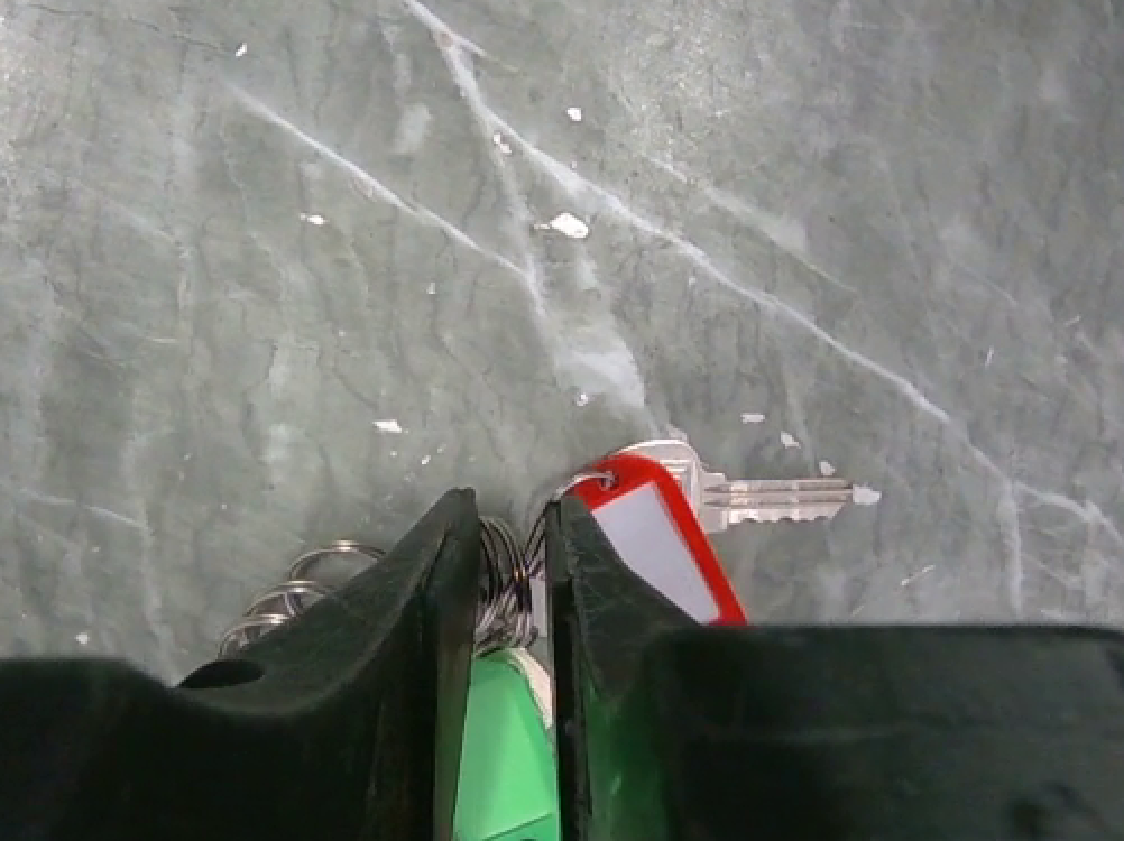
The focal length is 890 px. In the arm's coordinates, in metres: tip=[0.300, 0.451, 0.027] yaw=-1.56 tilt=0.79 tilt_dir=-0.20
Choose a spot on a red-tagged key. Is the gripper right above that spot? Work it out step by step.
Red-tagged key: at (642, 510)
Where the gripper would land: (510, 484)
Gap right in the picture ≈ 0.024 m
Gap up in the picture ≈ -0.004 m
Picture right, in the arm's axes = (cos(yaw), sin(yaw)) = (cos(-1.56), sin(-1.56)) = (0.011, -1.000)
Picture up, in the arm's axes = (-sin(yaw), cos(yaw)) = (1.000, 0.011)
Move = gap right × picture right + gap up × picture up = 0.024 × (0.011, -1.000) + (-0.004) × (1.000, 0.011) = (-0.004, -0.024) m
Target = tip + move = (0.300, 0.451) + (-0.004, -0.024) = (0.296, 0.427) m
Length of the move = √((-0.004)² + (-0.024)²) = 0.024 m
Lined up (within 0.02 m)? 0.024 ≥ 0.02, so no
